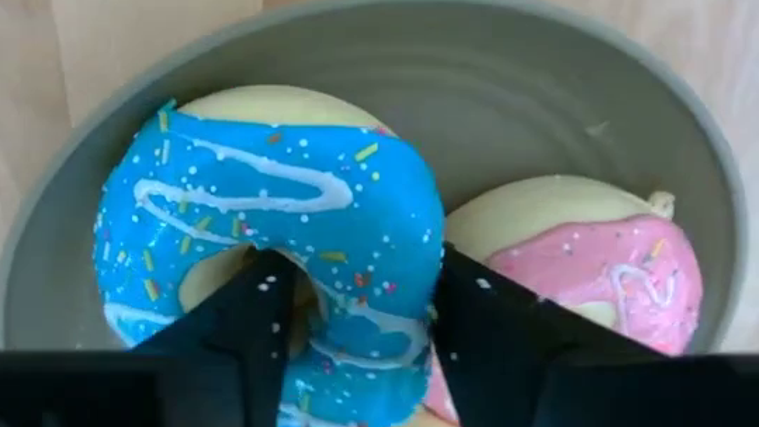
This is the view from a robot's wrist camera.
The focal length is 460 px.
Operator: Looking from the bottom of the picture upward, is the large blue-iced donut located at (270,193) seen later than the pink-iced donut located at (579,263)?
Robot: Yes.
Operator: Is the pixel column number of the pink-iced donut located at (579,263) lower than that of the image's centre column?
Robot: No.
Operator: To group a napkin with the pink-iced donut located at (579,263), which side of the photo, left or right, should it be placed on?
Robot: Right.
